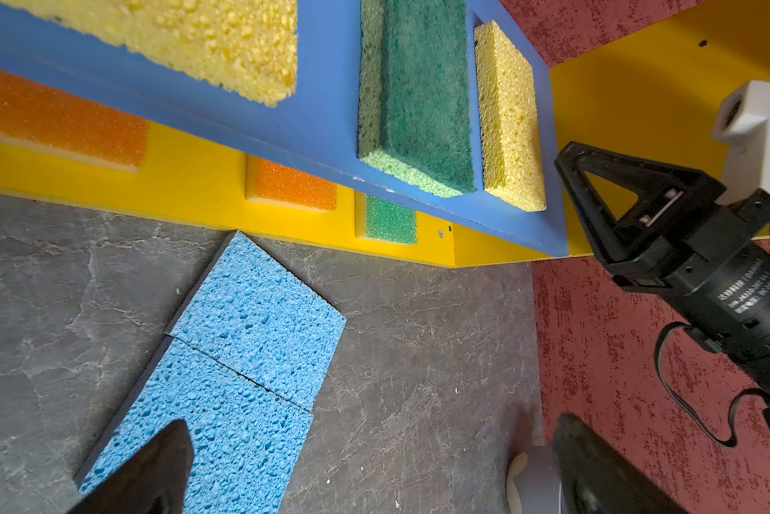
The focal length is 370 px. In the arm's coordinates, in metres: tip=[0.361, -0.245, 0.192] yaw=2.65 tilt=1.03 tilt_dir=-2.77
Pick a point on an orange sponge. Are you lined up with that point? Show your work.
Orange sponge: pixel (18, 112)
Going straight down, the gripper lands at: (150, 380)
Gap right in the picture: about -0.073 m
Gap up in the picture: about 0.116 m
Picture right, in the arm's axes = (cos(yaw), sin(yaw)) = (cos(2.65), sin(2.65)) = (-0.882, 0.472)
Picture up, in the arm's axes = (-sin(yaw), cos(yaw)) = (-0.472, -0.882)
Move = gap right * picture right + gap up * picture up = -0.073 * (-0.882, 0.472) + 0.116 * (-0.472, -0.882) = (0.010, -0.137) m
New position = tip + move = (0.361, -0.245) + (0.010, -0.137) = (0.371, -0.382) m
Length of the move = sqrt(0.010^2 + (-0.137)^2) = 0.137 m
Lined up (within 0.02 m)? 0.137 >= 0.02, so no
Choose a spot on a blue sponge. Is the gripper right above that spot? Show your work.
Blue sponge: pixel (252, 317)
Going straight down, the gripper lands at: (150, 380)
Gap right in the picture: about 0.061 m
Gap up in the picture: about 0.033 m
Picture right, in the arm's axes = (cos(yaw), sin(yaw)) = (cos(2.65), sin(2.65)) = (-0.882, 0.472)
Picture up, in the arm's axes = (-sin(yaw), cos(yaw)) = (-0.472, -0.882)
Move = gap right * picture right + gap up * picture up = 0.061 * (-0.882, 0.472) + 0.033 * (-0.472, -0.882) = (-0.069, 0.000) m
New position = tip + move = (0.361, -0.245) + (-0.069, 0.000) = (0.292, -0.245) m
Length of the move = sqrt((-0.069)^2 + 0.000^2) = 0.069 m
Lined up (within 0.02 m)? 0.069 >= 0.02, so no
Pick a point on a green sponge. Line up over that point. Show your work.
Green sponge: pixel (414, 85)
Going straight down, the gripper lands at: (150, 380)
Gap right in the picture: about 0.048 m
Gap up in the picture: about 0.128 m
Picture right, in the arm's axes = (cos(yaw), sin(yaw)) = (cos(2.65), sin(2.65)) = (-0.882, 0.472)
Picture up, in the arm's axes = (-sin(yaw), cos(yaw)) = (-0.472, -0.882)
Move = gap right * picture right + gap up * picture up = 0.048 * (-0.882, 0.472) + 0.128 * (-0.472, -0.882) = (-0.103, -0.090) m
New position = tip + move = (0.361, -0.245) + (-0.103, -0.090) = (0.258, -0.335) m
Length of the move = sqrt((-0.103)^2 + (-0.090)^2) = 0.137 m
Already lined up (within 0.02 m)? 0.137 >= 0.02, so no
